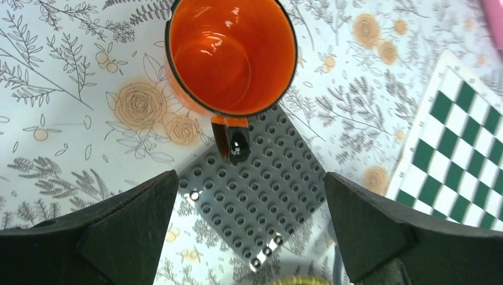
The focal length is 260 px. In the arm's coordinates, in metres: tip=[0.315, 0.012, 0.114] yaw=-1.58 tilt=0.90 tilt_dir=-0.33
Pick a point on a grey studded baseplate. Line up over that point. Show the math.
Grey studded baseplate: pixel (255, 197)
Where the gripper would land: (214, 162)
Error right in the picture ≈ 0.042 m
Error up in the picture ≈ -0.037 m
Picture right, in the arm's axes = (cos(yaw), sin(yaw)) = (cos(-1.58), sin(-1.58)) = (-0.009, -1.000)
Picture up, in the arm's axes = (-sin(yaw), cos(yaw)) = (1.000, -0.009)
Move = error right * picture right + error up * picture up = 0.042 * (-0.009, -1.000) + (-0.037) * (1.000, -0.009) = (-0.037, -0.042) m
Goal = tip + move = (0.315, 0.012) + (-0.037, -0.042) = (0.278, -0.030) m
Distance to move = sqrt((-0.037)^2 + (-0.042)^2) = 0.056 m
Lined up to begin with (within 0.02 m)? 0.056 >= 0.02, so no
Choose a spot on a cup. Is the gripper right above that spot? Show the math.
Cup: pixel (231, 41)
Where the gripper would land: (214, 162)
Error right in the picture ≈ 0.015 m
Error up in the picture ≈ 0.109 m
Picture right, in the arm's axes = (cos(yaw), sin(yaw)) = (cos(-1.58), sin(-1.58)) = (-0.009, -1.000)
Picture up, in the arm's axes = (-sin(yaw), cos(yaw)) = (1.000, -0.009)
Move = error right * picture right + error up * picture up = 0.015 * (-0.009, -1.000) + 0.109 * (1.000, -0.009) = (0.109, -0.016) m
Goal = tip + move = (0.315, 0.012) + (0.109, -0.016) = (0.424, -0.004) m
Distance to move = sqrt(0.109^2 + (-0.016)^2) = 0.110 m
Lined up (within 0.02 m)? 0.110 >= 0.02, so no
